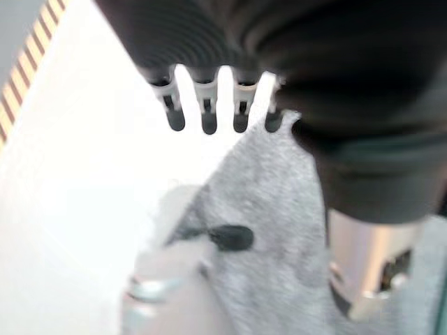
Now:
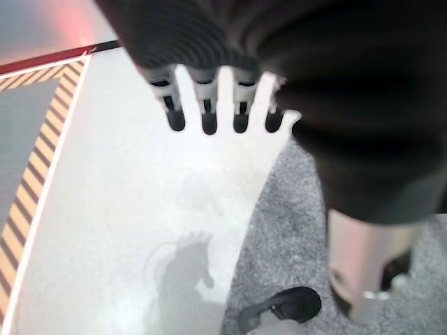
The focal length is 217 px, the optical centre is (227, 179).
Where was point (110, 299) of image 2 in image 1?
[79, 194]
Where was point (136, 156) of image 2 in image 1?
[125, 70]
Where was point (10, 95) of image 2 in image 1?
out of view
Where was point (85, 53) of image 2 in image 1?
out of view
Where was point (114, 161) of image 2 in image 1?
[103, 70]
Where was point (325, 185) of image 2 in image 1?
on the gripper
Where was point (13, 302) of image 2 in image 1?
out of view
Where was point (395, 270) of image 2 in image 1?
on the gripper
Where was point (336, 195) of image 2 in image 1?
on the gripper
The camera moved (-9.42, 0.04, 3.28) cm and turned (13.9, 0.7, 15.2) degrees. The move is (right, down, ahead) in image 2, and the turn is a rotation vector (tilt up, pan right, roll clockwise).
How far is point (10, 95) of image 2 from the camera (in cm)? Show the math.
Match in image 1: out of view, so can't triangulate
Depth ≈ 91.7 cm
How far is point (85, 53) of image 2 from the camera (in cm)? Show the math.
Match in image 1: out of view, so can't triangulate
Depth ≈ 97.2 cm
